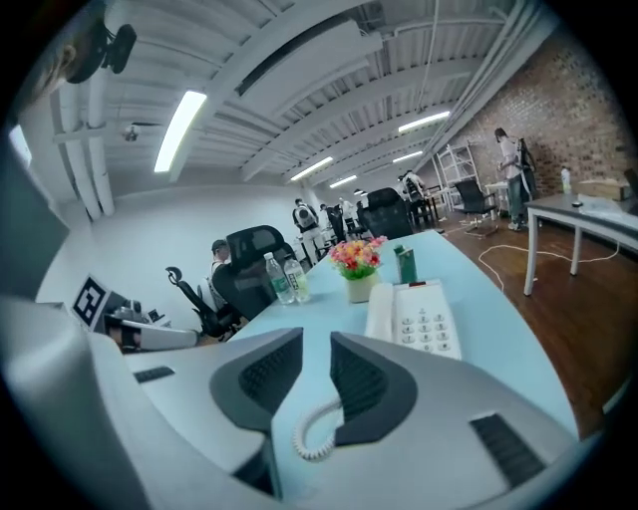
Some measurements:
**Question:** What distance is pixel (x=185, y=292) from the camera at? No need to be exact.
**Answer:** about 117 cm

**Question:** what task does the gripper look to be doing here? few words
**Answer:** reaching toward a desk phone

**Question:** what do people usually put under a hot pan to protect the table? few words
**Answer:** a trivet or heat-proof mat

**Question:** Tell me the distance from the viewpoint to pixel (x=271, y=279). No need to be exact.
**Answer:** about 60 cm

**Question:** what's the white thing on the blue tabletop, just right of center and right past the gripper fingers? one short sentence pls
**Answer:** It's a white corded desk phone with a keypad.

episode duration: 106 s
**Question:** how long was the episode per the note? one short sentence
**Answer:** The episode lasted 106 seconds.

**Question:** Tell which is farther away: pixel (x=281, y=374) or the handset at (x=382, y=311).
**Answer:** the handset at (x=382, y=311)

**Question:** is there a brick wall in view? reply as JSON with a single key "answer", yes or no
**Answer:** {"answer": "yes"}

